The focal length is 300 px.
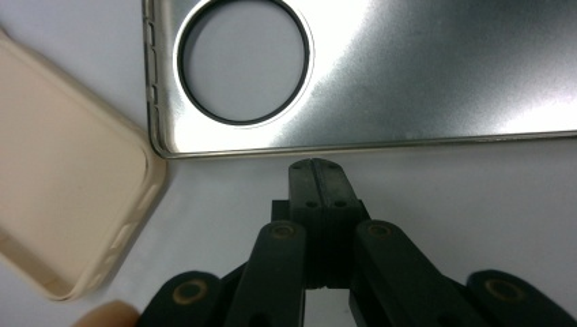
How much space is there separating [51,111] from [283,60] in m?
0.109

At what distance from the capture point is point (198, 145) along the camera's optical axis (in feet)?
0.407

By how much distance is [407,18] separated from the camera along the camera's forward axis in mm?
110

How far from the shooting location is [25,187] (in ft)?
0.447

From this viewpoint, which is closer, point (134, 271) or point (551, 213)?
point (551, 213)

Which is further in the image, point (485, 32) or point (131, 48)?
point (131, 48)

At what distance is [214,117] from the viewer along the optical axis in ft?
0.400

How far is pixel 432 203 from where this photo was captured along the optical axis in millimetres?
109

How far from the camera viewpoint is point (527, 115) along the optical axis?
10.4 cm

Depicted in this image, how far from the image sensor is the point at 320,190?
7.5 cm

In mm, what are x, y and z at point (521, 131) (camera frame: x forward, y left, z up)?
(104, -83, 12)

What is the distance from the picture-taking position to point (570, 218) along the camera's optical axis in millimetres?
102

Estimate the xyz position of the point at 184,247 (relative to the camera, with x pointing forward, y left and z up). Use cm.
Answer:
(12.5, 4.4, -3.5)

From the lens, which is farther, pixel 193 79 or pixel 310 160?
pixel 193 79

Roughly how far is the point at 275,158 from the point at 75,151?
0.092m

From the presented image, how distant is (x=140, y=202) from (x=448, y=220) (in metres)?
0.120

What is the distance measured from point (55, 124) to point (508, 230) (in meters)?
0.192

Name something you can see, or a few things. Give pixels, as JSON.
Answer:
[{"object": "clear case", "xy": [436, 75]}]
